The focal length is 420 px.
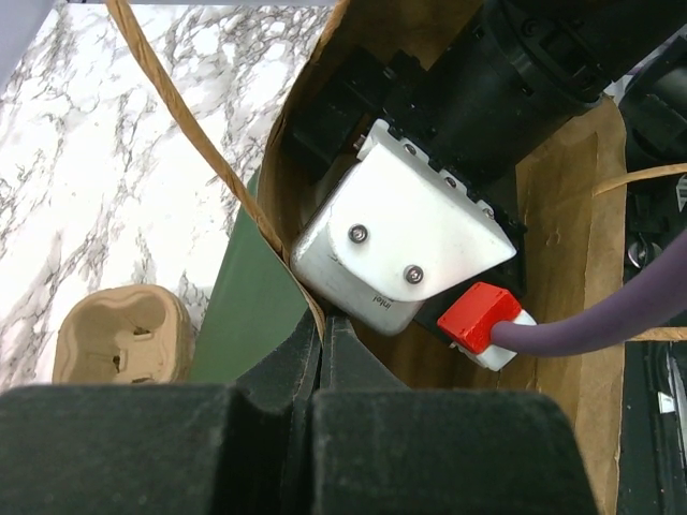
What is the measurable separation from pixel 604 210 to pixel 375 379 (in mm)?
164

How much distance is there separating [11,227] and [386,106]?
50.9cm

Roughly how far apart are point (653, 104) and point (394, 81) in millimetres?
259

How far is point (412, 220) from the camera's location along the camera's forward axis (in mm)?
119

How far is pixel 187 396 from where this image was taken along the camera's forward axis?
34 mm

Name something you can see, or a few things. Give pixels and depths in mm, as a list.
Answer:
- marble table [130, 140]: 510 mm
- pulp carrier [123, 332]: 382 mm

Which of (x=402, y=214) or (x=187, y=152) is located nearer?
(x=402, y=214)

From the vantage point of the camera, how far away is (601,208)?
0.192 meters

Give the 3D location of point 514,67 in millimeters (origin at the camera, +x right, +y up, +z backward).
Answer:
(59, 68, -145)

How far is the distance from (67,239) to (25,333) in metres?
0.106

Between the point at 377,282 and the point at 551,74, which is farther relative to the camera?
the point at 551,74

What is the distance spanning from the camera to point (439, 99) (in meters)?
0.167

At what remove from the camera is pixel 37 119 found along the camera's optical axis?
541 millimetres

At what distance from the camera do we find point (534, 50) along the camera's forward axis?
0.459 feet

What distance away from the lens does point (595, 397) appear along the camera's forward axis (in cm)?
16.0

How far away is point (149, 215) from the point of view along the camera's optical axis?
46.4 cm

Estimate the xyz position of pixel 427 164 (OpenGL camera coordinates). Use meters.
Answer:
(0.030, 0.036, -0.154)

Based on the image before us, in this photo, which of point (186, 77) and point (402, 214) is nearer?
point (402, 214)
